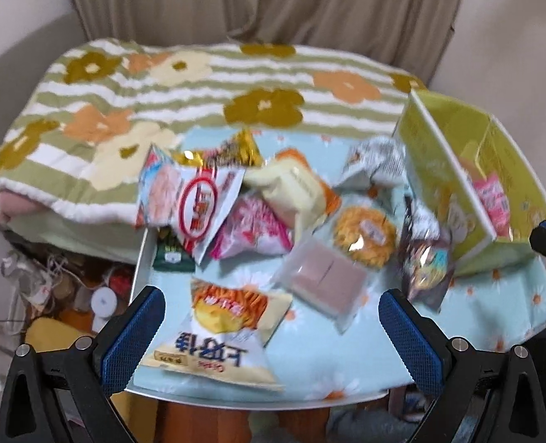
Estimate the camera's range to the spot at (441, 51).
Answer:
around 99.0 cm
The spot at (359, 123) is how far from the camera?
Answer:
around 79.6 cm
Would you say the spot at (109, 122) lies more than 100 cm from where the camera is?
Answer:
no
